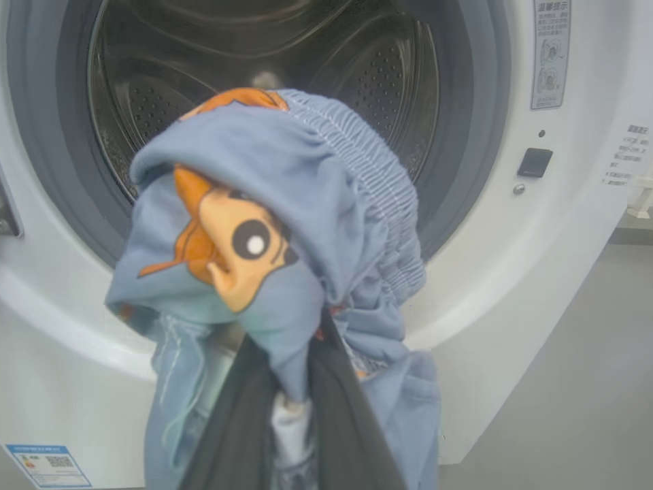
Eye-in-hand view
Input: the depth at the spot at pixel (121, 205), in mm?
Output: 266 mm
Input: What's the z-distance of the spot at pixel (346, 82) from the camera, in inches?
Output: 20.9 in
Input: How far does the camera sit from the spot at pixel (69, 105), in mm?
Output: 206 mm
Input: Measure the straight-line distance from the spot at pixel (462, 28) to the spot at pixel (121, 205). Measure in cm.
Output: 28.2 cm
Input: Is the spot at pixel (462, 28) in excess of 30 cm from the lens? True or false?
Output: false
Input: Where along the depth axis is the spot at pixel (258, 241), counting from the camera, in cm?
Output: 7.0 cm
